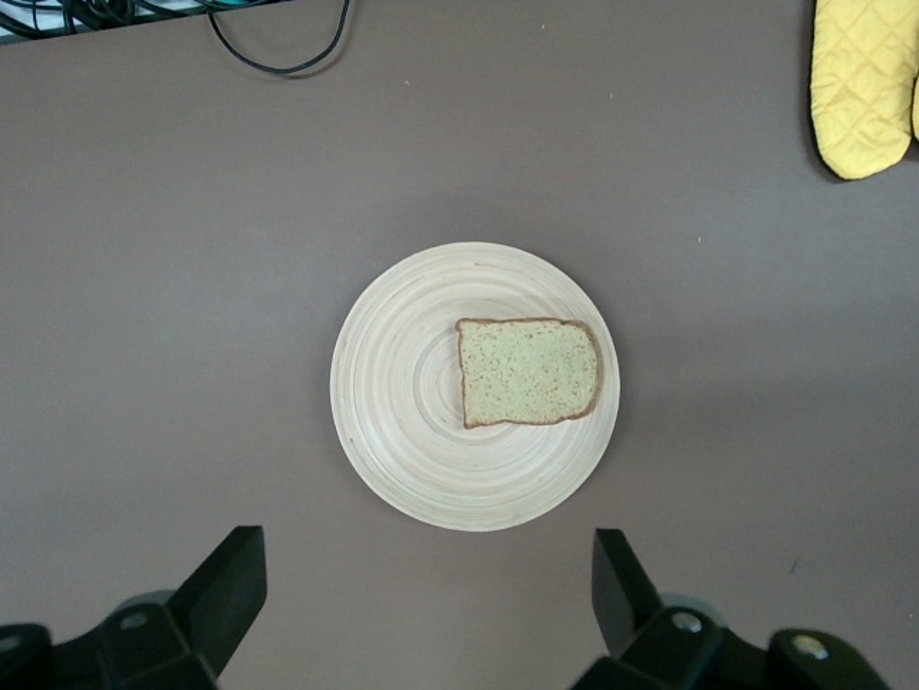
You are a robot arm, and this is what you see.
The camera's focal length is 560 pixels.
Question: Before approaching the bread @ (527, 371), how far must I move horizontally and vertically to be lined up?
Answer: To line the gripper up with the bread @ (527, 371), it should move 7.6cm right and 0.5cm up.

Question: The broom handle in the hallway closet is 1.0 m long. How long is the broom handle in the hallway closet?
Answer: The broom handle is 1.0 m long.

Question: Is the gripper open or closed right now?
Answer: It's open.

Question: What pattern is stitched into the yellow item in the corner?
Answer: It has a quilted diamond pattern.

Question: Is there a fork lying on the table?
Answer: No, there isn't.

